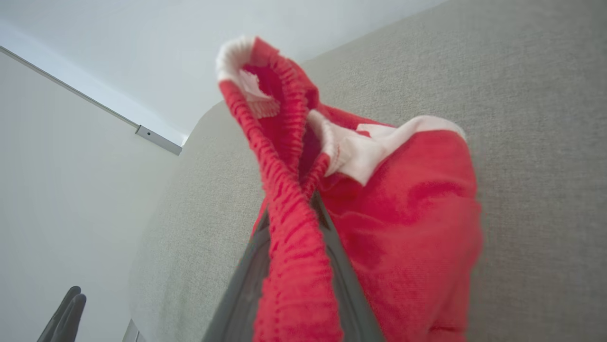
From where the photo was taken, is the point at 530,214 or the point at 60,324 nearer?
the point at 530,214

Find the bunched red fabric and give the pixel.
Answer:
[403,213]

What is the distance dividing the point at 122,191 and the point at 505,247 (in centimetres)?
118.3

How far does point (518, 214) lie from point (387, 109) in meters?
0.135

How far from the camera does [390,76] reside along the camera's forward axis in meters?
0.239

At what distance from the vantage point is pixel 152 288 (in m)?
0.388

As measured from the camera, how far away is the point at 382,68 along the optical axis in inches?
10.15

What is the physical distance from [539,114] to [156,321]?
1.582 feet

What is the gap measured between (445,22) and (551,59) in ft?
0.404

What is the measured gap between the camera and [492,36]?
18.6 centimetres

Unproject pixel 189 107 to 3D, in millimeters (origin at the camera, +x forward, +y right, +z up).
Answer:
(844, -412, 296)

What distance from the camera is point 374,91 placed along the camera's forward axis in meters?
0.243

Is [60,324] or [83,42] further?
[83,42]

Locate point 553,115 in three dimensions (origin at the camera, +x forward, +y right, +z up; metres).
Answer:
(0.132, 0.150, 0.043)

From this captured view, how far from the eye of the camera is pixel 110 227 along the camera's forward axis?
889 mm

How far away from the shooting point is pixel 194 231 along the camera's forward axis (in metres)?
0.371

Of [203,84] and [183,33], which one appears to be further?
[203,84]

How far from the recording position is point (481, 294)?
0.121 metres
